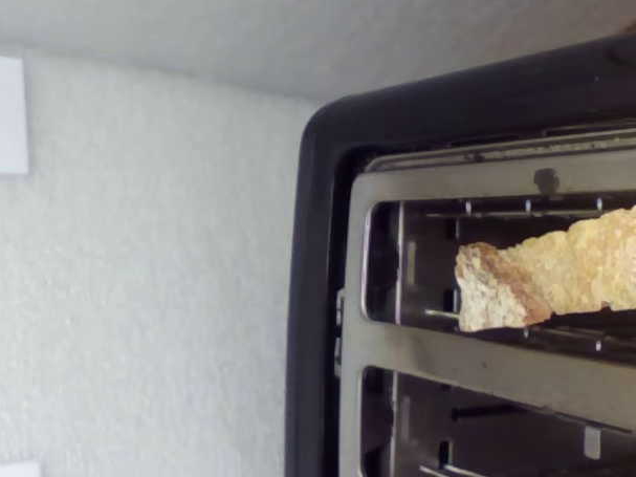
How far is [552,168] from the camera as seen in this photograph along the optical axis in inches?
10.97

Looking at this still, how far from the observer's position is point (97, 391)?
0.423 metres

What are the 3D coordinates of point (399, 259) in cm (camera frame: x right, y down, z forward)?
(3.8, 1.0, 36.2)

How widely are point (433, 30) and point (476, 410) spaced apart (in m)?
0.257

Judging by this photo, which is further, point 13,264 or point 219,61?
point 219,61

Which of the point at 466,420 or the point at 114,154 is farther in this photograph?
the point at 114,154

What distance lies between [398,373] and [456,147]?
4.21 inches

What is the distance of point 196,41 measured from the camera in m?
0.496

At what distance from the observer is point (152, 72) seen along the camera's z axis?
1.704 ft

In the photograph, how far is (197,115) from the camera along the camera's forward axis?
1.727 feet

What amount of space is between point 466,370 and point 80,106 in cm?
29.7

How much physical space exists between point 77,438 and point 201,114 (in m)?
0.228

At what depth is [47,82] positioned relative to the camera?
47.5 cm

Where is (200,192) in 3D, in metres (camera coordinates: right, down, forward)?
(-0.076, -0.030, 0.506)

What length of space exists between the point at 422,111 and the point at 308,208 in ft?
0.280

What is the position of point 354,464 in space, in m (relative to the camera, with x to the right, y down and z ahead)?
(0.017, 0.103, 0.360)

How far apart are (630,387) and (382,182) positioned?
14.3cm

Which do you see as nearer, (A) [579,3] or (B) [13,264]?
(B) [13,264]

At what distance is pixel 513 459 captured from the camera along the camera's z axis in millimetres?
385

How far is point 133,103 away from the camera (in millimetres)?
503

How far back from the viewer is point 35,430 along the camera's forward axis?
398 mm
